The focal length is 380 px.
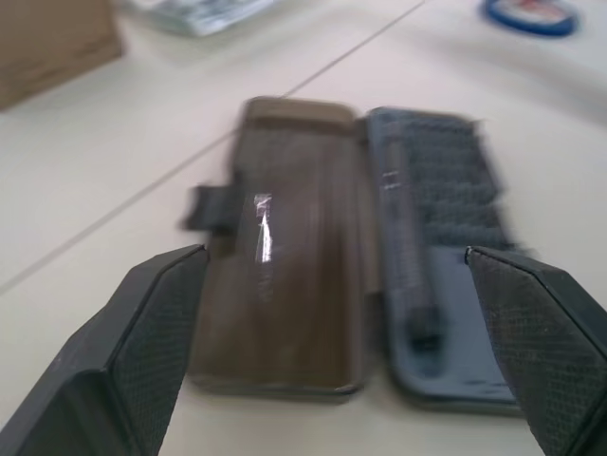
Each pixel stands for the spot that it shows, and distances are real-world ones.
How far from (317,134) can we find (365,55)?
0.511 feet

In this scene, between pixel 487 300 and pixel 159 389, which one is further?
pixel 487 300

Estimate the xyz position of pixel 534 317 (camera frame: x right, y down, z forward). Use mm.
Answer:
(45, 17, 72)

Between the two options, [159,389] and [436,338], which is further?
[436,338]

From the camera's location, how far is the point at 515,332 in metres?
0.079

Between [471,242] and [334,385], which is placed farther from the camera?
[471,242]

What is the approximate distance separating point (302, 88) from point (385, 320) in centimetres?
22.2

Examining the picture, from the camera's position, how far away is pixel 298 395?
0.489 ft

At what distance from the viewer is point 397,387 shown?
5.99 inches

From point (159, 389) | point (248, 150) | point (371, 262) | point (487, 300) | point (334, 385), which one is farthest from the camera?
point (248, 150)

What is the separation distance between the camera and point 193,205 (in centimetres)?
21.3

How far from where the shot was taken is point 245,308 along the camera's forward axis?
0.171 metres

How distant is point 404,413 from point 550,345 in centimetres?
9.9

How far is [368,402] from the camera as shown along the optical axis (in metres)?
0.153

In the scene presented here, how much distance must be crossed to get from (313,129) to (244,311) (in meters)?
0.145

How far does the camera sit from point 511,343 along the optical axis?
80mm

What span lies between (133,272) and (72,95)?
0.284 m

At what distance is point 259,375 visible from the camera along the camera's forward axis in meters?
0.150

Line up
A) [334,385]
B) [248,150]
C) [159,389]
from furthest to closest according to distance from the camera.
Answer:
[248,150]
[334,385]
[159,389]

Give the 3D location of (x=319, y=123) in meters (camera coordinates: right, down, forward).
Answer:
(0.011, -0.075, 0.266)

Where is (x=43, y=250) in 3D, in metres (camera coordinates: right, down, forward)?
(-0.136, 0.011, 0.194)

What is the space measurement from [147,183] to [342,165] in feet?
0.398

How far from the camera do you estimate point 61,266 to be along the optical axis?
0.616 feet
